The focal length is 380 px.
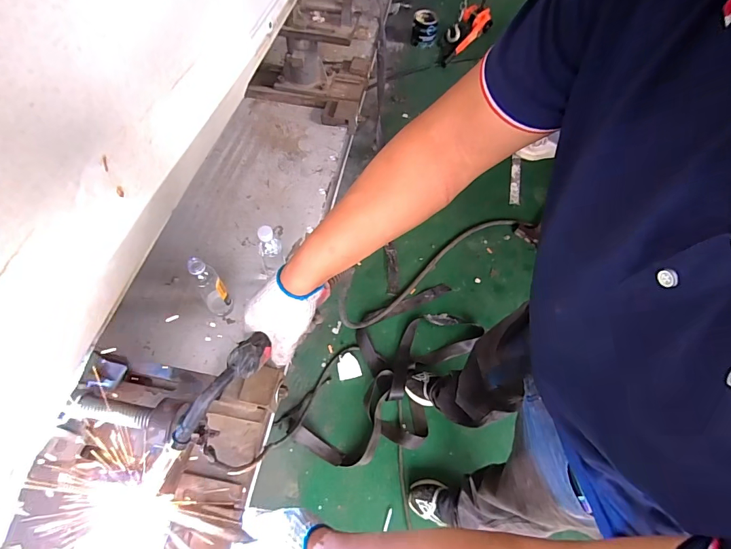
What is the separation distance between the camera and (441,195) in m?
0.423

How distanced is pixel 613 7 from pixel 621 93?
0.163 ft

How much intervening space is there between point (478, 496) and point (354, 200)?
0.734m

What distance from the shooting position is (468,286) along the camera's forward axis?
61.98 inches

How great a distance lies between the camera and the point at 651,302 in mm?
244

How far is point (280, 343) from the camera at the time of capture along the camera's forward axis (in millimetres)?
482

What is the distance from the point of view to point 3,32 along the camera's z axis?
0.871ft

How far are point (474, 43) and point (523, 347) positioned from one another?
7.427ft

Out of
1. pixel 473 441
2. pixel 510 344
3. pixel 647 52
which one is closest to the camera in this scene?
pixel 647 52

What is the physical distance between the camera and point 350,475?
1.207 m

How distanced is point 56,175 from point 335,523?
1.187 m

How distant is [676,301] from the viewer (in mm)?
225

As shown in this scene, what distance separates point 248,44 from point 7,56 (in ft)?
2.155

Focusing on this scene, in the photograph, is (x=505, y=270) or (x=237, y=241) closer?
(x=237, y=241)

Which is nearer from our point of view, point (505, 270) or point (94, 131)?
point (94, 131)

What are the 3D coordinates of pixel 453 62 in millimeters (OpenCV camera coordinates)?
(539, -1301, 2338)

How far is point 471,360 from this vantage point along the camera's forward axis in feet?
3.288

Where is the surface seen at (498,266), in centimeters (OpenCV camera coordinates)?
(56.6, -3.6, 162.7)

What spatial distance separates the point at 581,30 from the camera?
25.0cm

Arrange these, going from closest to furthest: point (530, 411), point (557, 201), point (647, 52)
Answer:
point (647, 52) → point (557, 201) → point (530, 411)

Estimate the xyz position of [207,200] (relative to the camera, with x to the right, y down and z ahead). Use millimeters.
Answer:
(-448, -211, 1082)

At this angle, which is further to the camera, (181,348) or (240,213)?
(240,213)

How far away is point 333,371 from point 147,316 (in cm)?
67.6
